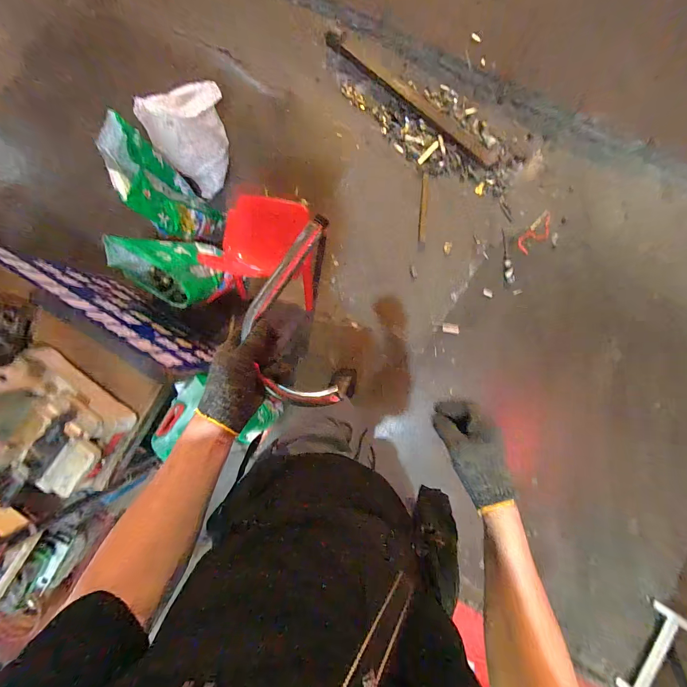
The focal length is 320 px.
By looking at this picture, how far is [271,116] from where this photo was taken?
5.096 feet

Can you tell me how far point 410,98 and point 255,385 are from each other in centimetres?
168.3

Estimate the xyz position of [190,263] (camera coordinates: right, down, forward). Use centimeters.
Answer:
(-53.4, -28.1, 112.3)

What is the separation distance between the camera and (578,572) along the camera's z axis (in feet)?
4.490

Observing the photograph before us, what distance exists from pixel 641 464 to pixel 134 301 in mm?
2105

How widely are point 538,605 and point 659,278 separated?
5.182 ft

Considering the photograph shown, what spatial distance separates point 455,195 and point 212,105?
104.3 centimetres

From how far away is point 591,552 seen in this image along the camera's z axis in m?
1.363

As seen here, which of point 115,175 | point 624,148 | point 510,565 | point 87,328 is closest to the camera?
point 510,565

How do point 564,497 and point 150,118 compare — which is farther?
point 564,497

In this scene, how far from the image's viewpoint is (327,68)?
61.97 inches

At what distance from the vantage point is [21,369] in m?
0.699

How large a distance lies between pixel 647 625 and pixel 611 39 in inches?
88.07

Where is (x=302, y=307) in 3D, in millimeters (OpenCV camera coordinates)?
(-165, -146, 1294)

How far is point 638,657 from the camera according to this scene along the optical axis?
4.173 feet

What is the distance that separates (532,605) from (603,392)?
1.444 metres

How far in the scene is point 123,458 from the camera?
29.87 inches

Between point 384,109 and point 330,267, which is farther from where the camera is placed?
point 384,109

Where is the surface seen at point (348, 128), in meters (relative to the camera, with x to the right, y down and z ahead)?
(0.021, -0.986, 1.474)

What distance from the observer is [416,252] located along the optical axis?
1325 millimetres

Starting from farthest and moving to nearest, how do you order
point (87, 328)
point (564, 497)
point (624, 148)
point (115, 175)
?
point (564, 497) > point (624, 148) > point (115, 175) > point (87, 328)

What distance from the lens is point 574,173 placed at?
139.6 cm
